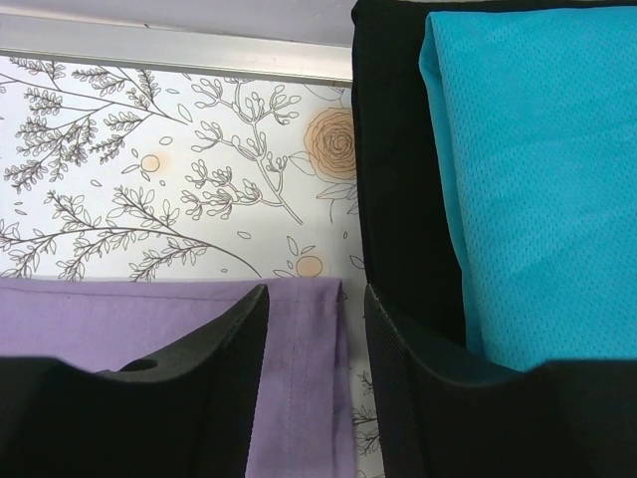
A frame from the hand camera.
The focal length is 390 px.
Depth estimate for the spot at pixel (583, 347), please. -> 9.1 centimeters
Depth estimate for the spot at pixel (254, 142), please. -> 19.9 centimeters
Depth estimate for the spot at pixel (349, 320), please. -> 19.1 centimeters
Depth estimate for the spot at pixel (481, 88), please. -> 11.0 centimeters
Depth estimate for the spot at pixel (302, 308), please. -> 19.0 centimeters
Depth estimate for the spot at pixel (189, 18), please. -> 20.4 centimeters
